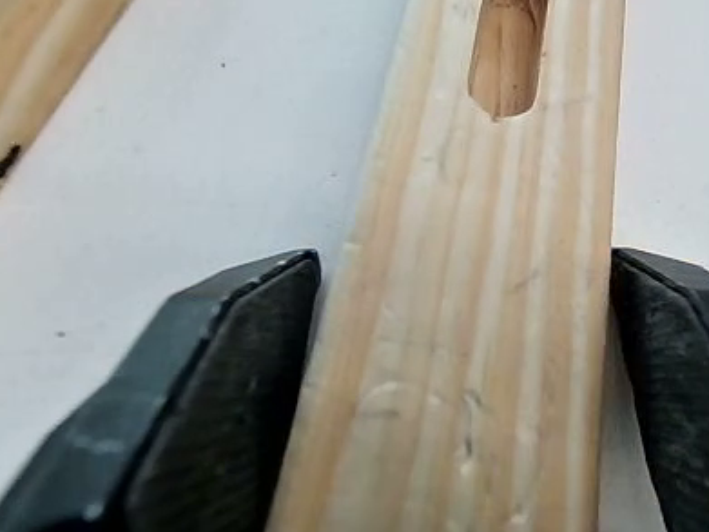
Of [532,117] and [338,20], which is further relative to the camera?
[338,20]

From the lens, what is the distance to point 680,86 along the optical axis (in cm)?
10.6

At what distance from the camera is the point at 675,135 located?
0.338 ft

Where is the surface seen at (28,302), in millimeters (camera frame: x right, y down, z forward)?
(-59, 6, 114)

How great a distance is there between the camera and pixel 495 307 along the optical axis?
0.266ft

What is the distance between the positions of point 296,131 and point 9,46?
0.058 metres

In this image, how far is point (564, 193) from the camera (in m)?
0.086

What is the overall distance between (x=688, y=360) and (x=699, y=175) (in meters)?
0.052

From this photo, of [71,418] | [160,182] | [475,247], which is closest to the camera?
[71,418]

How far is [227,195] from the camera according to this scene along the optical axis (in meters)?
0.117

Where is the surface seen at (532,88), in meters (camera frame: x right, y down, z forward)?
(0.033, -0.033, 0.097)

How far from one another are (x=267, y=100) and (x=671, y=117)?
0.280 ft

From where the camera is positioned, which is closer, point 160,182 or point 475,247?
point 475,247

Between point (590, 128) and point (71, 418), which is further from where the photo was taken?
point (590, 128)

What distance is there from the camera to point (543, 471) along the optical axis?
0.072 metres

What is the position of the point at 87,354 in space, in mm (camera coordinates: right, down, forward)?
(-47, 16, 110)

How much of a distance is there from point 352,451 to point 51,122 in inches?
3.82

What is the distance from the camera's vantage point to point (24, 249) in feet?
0.385

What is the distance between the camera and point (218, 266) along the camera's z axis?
112 millimetres

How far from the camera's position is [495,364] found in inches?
3.07

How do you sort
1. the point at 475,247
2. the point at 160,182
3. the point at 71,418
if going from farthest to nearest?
the point at 160,182 > the point at 475,247 > the point at 71,418

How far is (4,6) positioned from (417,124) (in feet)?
0.286
